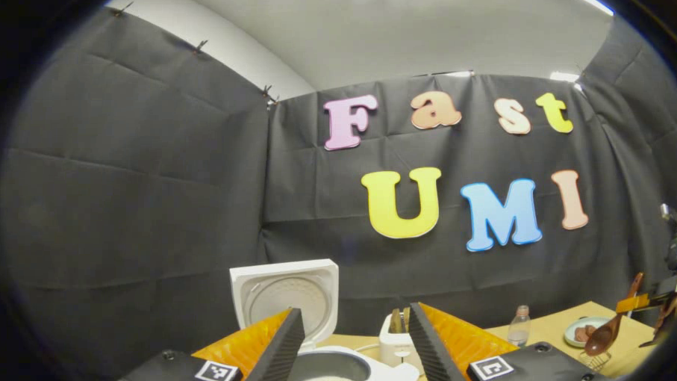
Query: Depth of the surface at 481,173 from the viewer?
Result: ~36.0 in
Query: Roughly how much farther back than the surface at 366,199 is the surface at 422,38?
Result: ~35.3 in
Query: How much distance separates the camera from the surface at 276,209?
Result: ~45.7 in
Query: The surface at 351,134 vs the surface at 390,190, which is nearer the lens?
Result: the surface at 390,190
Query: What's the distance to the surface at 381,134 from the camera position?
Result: ~44.0 in
